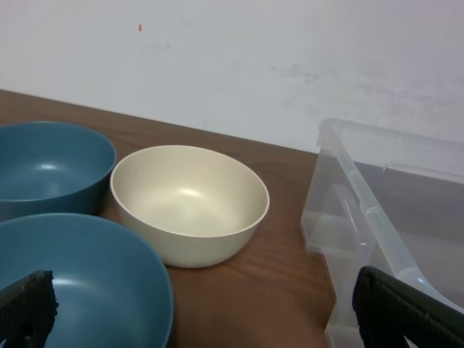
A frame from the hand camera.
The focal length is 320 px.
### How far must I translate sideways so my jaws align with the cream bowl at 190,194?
left 1.1 cm

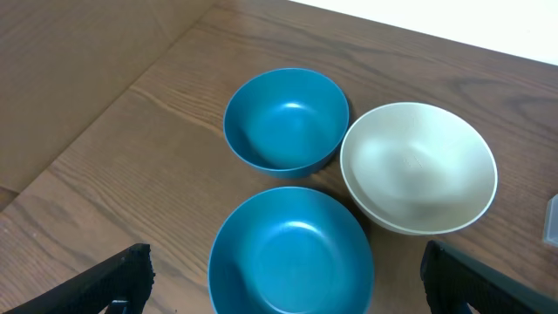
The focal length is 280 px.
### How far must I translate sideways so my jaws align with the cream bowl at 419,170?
right 18.8 cm

